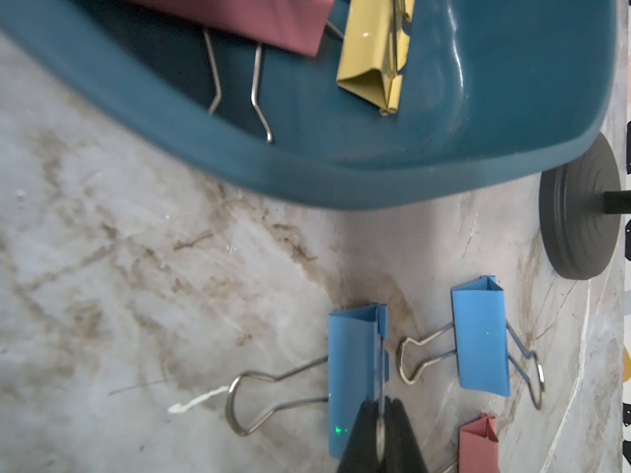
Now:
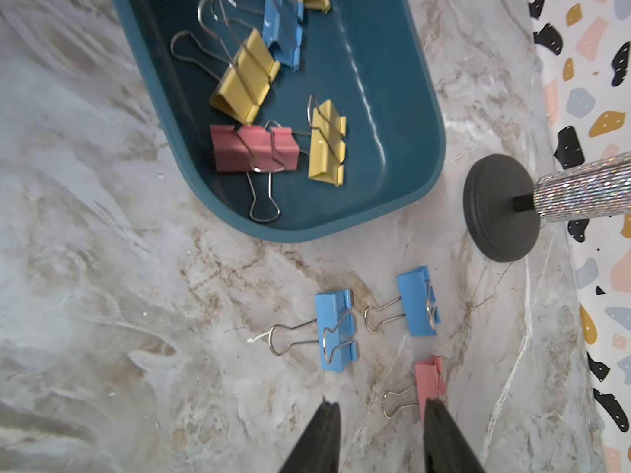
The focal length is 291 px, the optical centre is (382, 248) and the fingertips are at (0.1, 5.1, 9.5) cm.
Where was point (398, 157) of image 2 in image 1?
[494, 87]
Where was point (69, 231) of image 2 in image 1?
out of view
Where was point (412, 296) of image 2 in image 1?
[474, 326]
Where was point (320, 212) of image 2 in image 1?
[346, 156]
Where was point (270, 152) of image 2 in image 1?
out of view
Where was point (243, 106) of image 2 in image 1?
out of view
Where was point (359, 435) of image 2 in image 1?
out of view
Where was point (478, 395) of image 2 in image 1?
[524, 463]
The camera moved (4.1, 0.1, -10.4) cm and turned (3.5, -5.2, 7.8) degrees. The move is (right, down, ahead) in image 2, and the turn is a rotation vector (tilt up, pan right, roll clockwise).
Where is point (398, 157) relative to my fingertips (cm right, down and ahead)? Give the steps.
Match in image 1: (494, 87)
Lens distortion: small
Without the rotation = (494, 87) rotated by (-3.5, 5.2, -7.8) degrees = (499, 89)
Disparity in x = 499 - 398 = 101 px
Pixels from centre = 499 - 382 = 117 px
Depth = (focal length · move right - pixels from centre · move ahead) / disparity = (291 · 4.1 - 117 · (-10.4)) / 101 = (1193.1 - (-1216.8)) / 101 = 2409.9 / 101 = 23.9 cm
Right of the camera ≈ 1.3 cm
Down from the camera ≈ -7.0 cm
Offset = (right, down, depth) - fingertips = (1.3, -7.0, 23.9) - (0.1, 5.1, 9.5) = (1.2, -12.1, 14.4) cm
Would the fingertips close on that exact spot? no
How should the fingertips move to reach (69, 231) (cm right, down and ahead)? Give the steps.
Match in image 1: out of view, so can't triangulate
Depth ≈ 15.5 cm
Right of the camera = (x - centre x) · depth / focal length = (69 - 382) · 15.5 / 291 = -16.7 cm
Down from the camera = (y - centre y) · depth / focal length = (231 - 248) · 15.5 / 291 = -0.9 cm
Offset = (right, down, depth) - fingertips = (-16.7, -0.9, 15.5) - (0.1, 5.1, 9.5) = (-16.8, -6.0, 6.0) cm
Would the fingertips close on that exact spot? no
